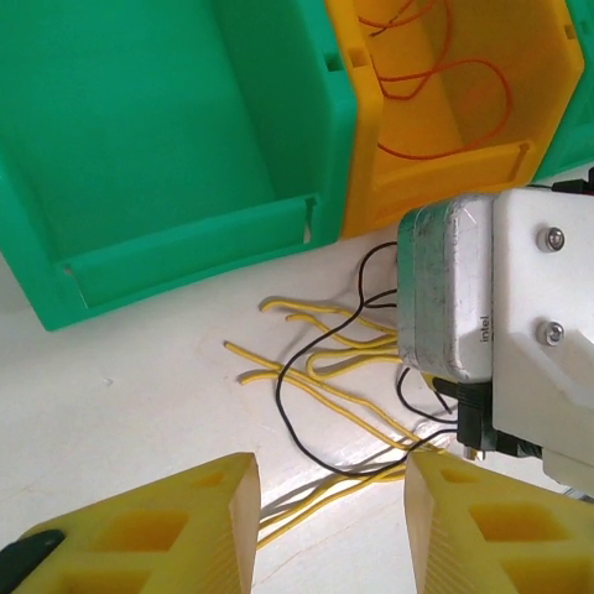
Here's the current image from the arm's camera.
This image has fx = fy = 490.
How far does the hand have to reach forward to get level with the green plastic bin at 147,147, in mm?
151 mm
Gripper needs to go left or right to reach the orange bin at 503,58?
right
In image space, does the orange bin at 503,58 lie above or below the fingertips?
above
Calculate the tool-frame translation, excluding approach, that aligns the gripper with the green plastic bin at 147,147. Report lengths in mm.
left by 80 mm and up by 38 mm
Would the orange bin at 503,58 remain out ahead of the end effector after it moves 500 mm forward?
no
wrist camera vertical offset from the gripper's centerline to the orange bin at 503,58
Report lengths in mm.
up by 74 mm
